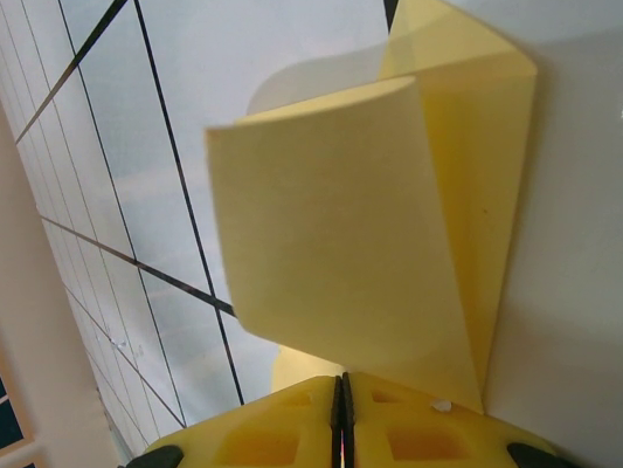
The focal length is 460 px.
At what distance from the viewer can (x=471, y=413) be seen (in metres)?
0.070

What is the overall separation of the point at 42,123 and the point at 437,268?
0.386 metres

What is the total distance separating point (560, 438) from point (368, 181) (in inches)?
1.71

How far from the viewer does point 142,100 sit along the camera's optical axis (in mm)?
157

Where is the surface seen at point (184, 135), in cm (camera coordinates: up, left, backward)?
(2.9, 3.7, -13.6)

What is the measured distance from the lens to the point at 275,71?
0.089 meters

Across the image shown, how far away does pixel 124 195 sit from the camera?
0.217m

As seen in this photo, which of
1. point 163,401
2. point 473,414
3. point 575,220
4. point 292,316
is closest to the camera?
point 575,220

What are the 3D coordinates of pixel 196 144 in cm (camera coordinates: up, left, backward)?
(2.5, 3.2, -13.0)

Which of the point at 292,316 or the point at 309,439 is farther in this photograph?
the point at 292,316

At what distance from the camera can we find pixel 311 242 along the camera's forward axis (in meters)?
0.078

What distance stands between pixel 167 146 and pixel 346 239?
97mm

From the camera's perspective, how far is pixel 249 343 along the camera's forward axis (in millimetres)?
143

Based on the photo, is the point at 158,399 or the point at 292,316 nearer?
the point at 292,316

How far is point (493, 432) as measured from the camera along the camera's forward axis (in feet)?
0.212

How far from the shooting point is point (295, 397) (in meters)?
0.080

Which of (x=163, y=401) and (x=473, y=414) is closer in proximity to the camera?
(x=473, y=414)

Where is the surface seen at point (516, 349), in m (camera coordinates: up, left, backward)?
(-0.016, -0.028, -0.062)

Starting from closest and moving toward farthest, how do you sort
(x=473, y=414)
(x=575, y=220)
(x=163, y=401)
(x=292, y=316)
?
(x=575, y=220), (x=473, y=414), (x=292, y=316), (x=163, y=401)

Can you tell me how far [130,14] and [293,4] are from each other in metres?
0.088

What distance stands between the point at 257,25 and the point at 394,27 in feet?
0.120

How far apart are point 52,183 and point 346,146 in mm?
439

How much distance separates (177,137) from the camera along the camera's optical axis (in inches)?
5.55
